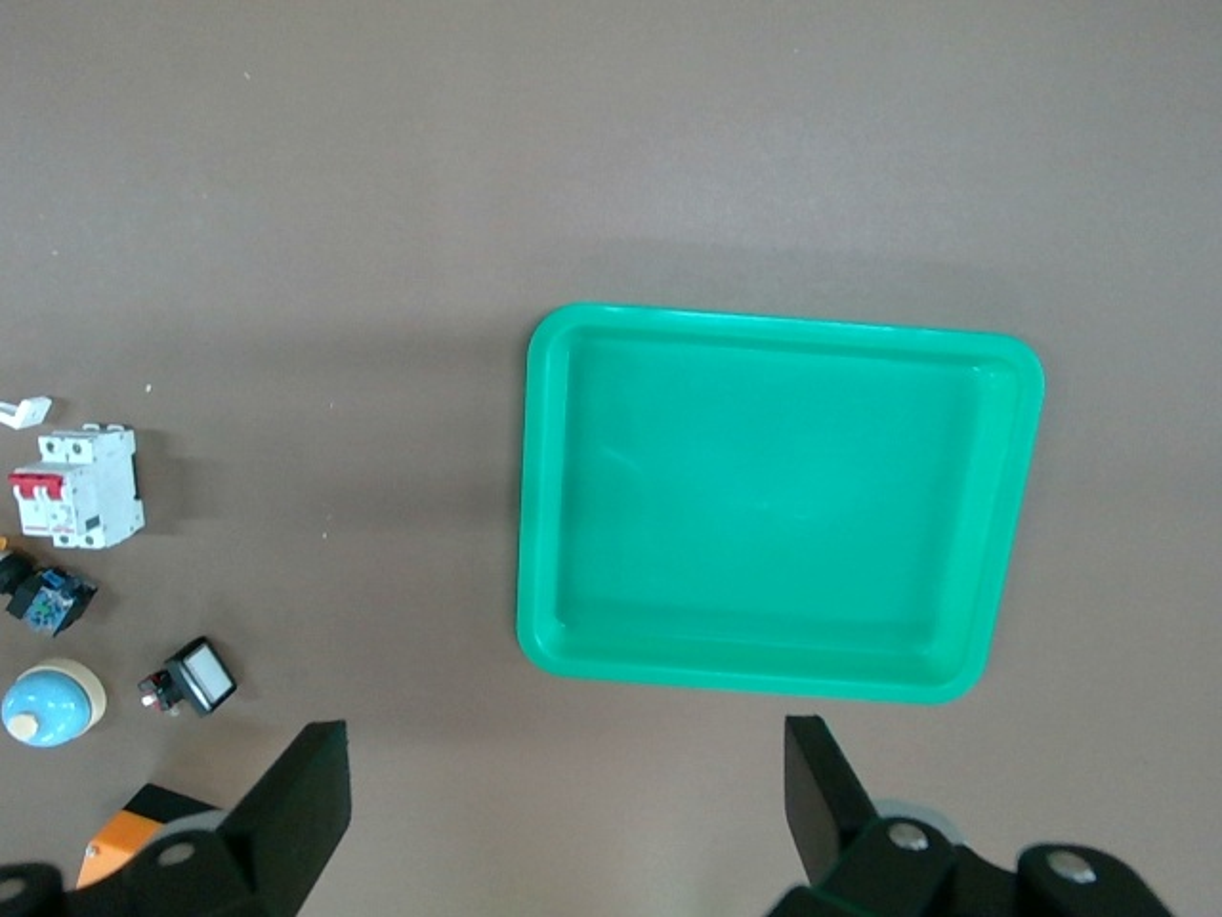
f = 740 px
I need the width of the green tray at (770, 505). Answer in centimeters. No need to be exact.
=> 33 centimeters
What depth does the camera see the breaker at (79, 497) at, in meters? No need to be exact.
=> 0.48 meters
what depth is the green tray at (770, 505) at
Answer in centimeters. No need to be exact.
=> 52 centimeters
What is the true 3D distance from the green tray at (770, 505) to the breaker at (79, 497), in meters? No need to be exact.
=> 0.46 meters
